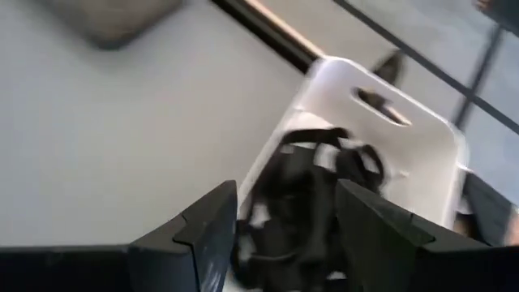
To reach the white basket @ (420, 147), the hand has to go right.
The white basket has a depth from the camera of 0.24 m.
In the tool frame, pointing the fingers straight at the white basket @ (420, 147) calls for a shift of 0.13 m to the right and 0.03 m down.
